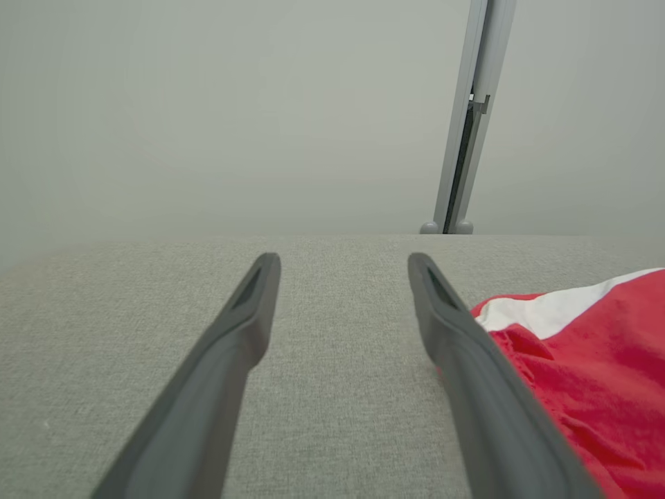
the surface at (203, 145) camera distance (cm) = 67.1
the surface at (271, 171) camera distance (cm) = 69.4
the surface at (158, 243) vs the surface at (452, 165) closest = surface at (158, 243)
distance from the surface at (34, 443) to the surface at (271, 171) (cm) = 57.7
camera range to the surface at (34, 443) (cm) = 18.6
camera range to the surface at (281, 157) (cm) = 68.0
